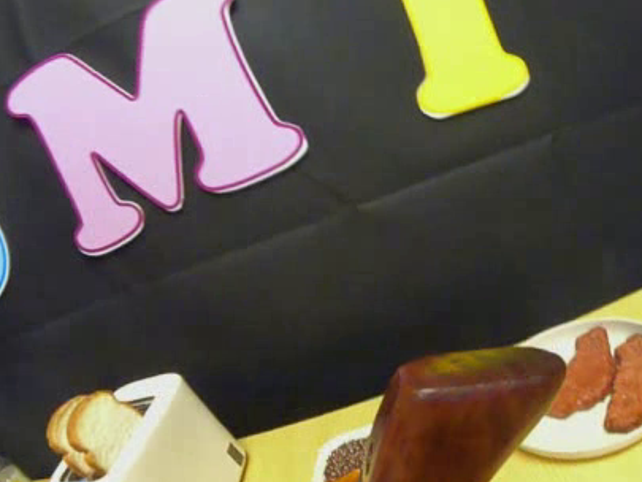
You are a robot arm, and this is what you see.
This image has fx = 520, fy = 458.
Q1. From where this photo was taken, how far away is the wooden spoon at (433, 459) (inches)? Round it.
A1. Close to 3 inches.

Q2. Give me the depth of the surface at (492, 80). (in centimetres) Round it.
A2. Maybe 63 centimetres.

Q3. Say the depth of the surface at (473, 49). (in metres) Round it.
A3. 0.62 metres or so.

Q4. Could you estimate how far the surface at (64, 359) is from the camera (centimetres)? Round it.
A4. About 73 centimetres.

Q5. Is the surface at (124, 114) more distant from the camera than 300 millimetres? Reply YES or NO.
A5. YES

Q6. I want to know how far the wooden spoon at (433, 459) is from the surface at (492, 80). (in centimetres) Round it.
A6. I'd say 66 centimetres.

